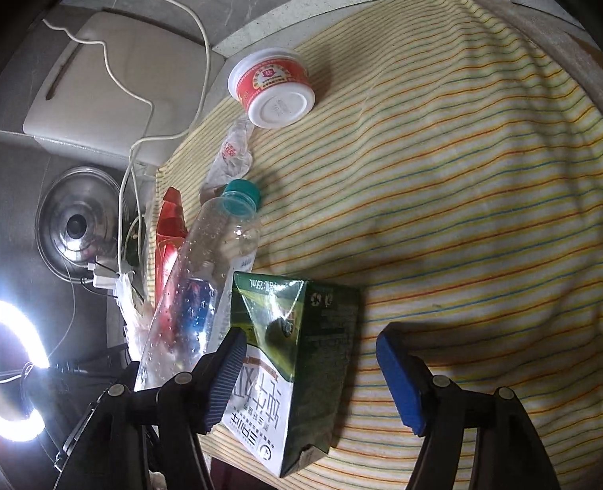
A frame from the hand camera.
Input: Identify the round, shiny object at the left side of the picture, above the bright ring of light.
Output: metal pot lid
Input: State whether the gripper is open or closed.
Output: open
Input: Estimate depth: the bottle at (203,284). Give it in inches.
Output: 5.7
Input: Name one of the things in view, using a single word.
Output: bottle
